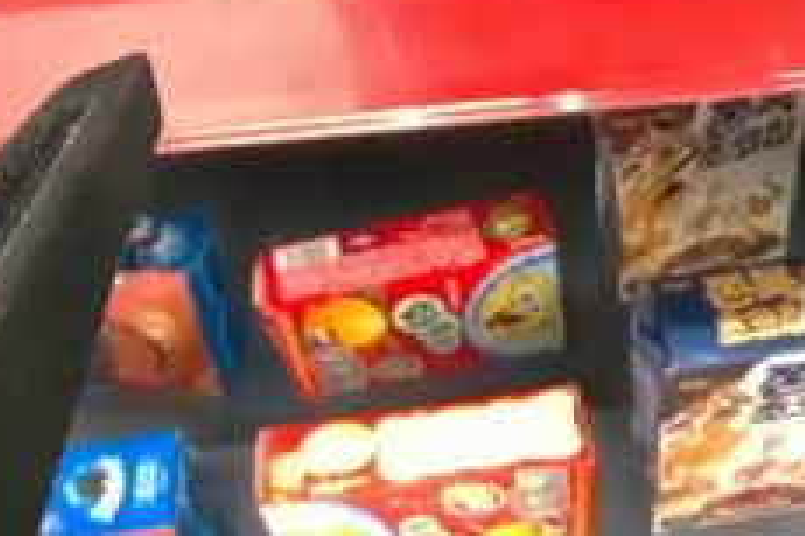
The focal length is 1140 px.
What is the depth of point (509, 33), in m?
0.26
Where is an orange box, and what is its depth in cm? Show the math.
Location: (421, 488)
Edge pixels: (262, 509), (591, 463)
Size in pixels = √((591 − 262)² + (509 − 463)²) = 332 px
Real size ≈ 15.4 cm
Depth = focal length × real size / size in pixels = 1140 × 15.4 / 332 = 52.9 cm
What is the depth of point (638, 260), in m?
0.65
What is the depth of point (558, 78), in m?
0.26
